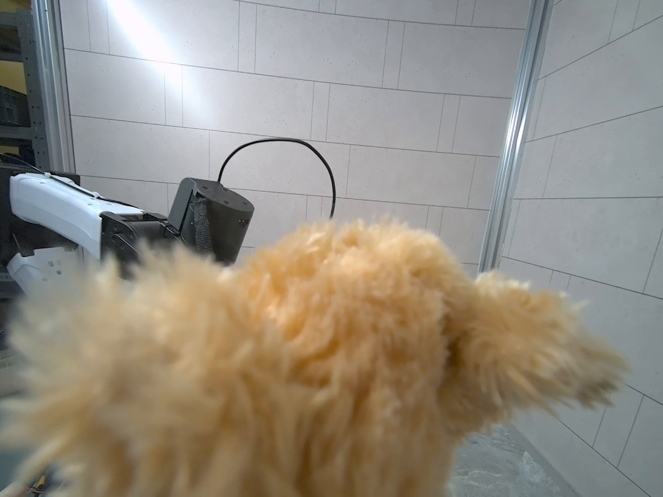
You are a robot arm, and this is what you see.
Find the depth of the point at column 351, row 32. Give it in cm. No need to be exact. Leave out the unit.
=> 67
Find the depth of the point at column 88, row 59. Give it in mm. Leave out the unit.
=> 603
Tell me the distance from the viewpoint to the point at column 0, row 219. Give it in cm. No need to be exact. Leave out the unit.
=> 33
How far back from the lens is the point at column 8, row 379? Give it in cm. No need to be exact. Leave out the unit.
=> 51
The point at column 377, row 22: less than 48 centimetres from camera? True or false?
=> false
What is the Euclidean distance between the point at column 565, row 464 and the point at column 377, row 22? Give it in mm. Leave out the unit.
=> 922
